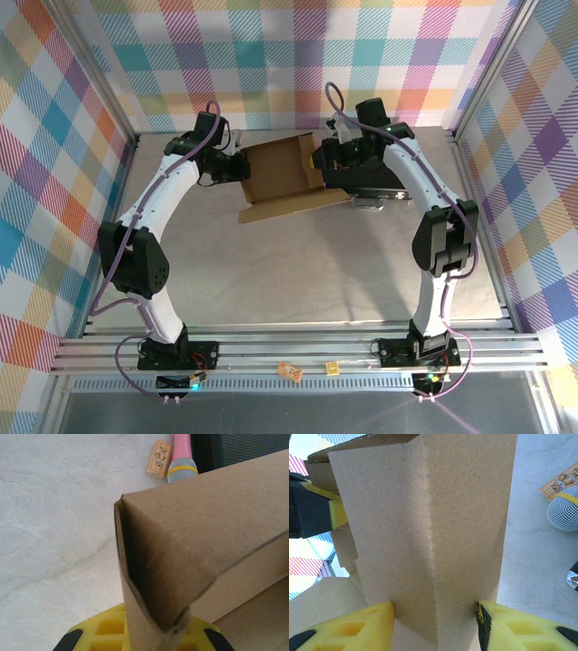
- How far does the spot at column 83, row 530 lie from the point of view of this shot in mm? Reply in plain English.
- Along the camera's viewing axis, the spot at column 83, row 530 is 264 millimetres out.
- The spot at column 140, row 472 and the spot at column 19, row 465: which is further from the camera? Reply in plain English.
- Looking at the spot at column 140, row 472 and the spot at column 19, row 465, the one further back is the spot at column 140, row 472.
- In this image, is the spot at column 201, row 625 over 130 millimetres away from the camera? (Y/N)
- N.
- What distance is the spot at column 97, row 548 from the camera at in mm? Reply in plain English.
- Measured from the camera, the spot at column 97, row 548 is 271 millimetres away.
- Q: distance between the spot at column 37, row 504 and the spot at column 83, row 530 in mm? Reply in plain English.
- The spot at column 37, row 504 and the spot at column 83, row 530 sit about 69 millimetres from each other.
